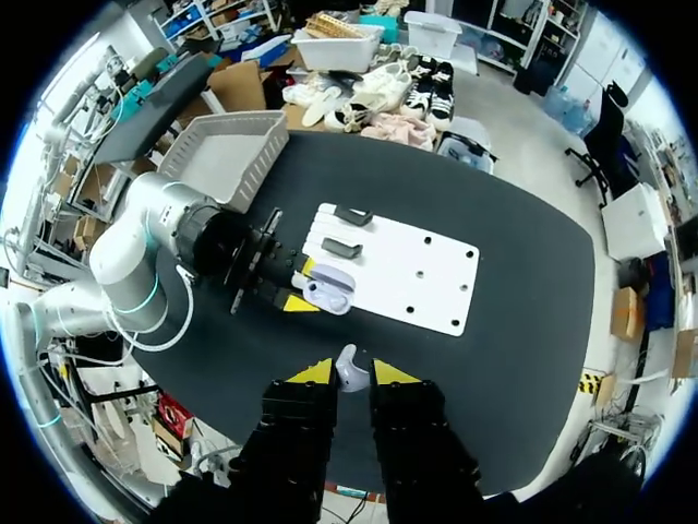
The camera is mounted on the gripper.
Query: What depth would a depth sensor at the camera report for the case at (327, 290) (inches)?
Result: ~9.0 inches.
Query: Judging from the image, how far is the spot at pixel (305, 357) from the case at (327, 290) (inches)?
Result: ~7.4 inches.
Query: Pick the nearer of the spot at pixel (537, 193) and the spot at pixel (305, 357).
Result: The spot at pixel (305, 357).
